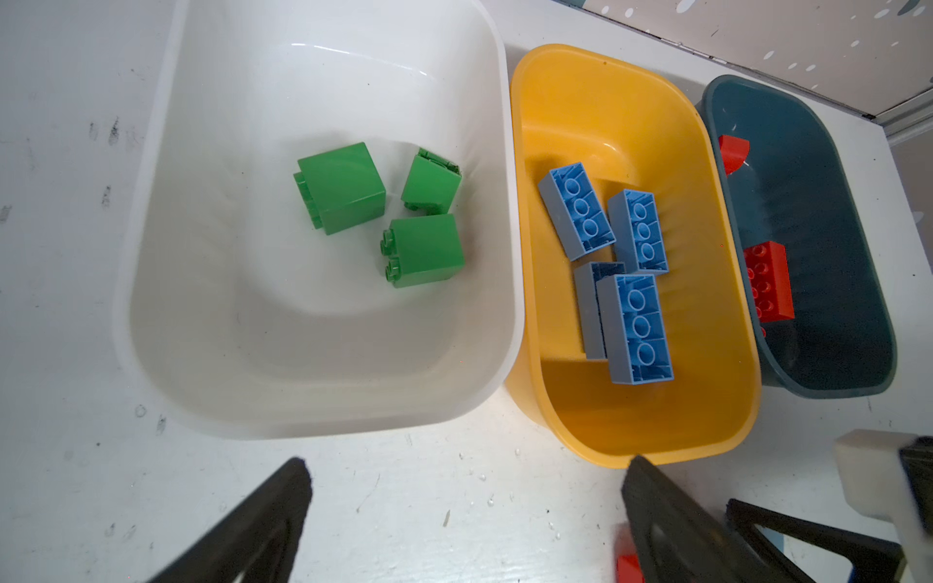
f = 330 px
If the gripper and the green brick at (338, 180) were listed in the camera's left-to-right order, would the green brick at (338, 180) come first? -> yes
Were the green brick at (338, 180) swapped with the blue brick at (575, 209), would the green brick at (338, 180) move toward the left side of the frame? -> no
